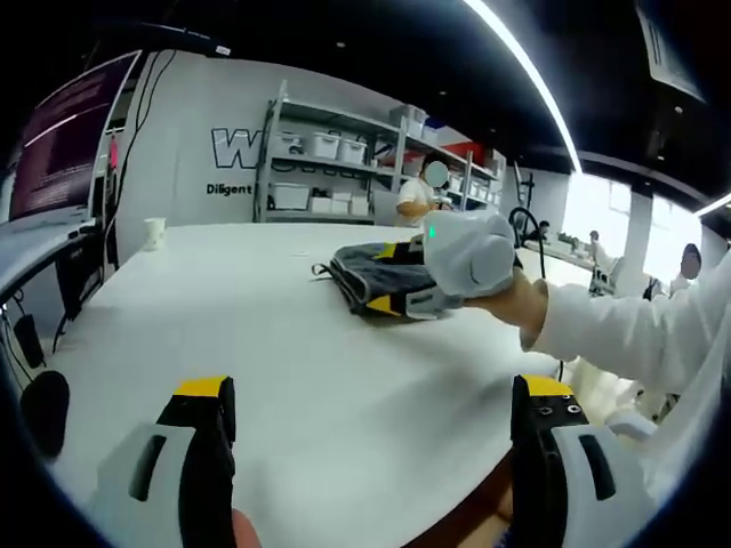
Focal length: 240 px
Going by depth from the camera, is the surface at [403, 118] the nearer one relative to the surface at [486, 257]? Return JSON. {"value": false}
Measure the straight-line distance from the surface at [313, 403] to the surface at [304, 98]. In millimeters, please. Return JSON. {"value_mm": 3215}
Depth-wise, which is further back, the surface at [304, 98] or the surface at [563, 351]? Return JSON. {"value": "surface at [304, 98]"}
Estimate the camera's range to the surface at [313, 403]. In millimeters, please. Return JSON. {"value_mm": 173}
